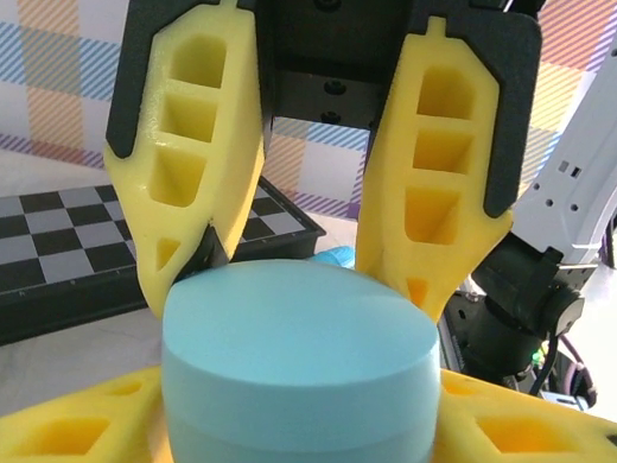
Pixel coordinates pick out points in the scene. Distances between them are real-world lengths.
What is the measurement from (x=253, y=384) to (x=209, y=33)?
0.068 meters

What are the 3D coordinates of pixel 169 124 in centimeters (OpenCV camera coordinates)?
(-2.8, -2.1, 9.1)

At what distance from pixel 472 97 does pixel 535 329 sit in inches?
14.26

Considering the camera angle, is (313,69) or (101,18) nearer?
(313,69)

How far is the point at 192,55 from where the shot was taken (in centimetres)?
9.2

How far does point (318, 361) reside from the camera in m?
0.059

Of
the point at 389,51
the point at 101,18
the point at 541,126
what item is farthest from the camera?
the point at 541,126

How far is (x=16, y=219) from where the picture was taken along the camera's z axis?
456 millimetres

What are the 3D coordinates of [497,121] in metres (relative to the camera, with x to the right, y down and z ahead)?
(0.035, -0.021, 0.088)

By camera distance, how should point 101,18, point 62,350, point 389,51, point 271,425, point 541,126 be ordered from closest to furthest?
point 271,425 → point 389,51 → point 62,350 → point 101,18 → point 541,126

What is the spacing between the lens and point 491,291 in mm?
423

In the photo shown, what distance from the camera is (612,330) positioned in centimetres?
57.9

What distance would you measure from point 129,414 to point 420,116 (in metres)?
0.071

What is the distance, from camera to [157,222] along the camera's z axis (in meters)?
0.087

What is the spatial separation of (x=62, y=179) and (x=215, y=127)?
0.616 metres

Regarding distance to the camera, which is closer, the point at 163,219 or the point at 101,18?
the point at 163,219

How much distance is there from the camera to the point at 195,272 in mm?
88

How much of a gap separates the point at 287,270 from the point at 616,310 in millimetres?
674

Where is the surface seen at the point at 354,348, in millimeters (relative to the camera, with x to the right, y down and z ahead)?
(6, 16, 63)

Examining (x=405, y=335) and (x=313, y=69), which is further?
(x=313, y=69)

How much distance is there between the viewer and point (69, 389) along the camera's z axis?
0.357 metres

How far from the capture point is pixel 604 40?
61.5 cm

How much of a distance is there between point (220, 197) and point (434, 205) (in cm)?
4.1
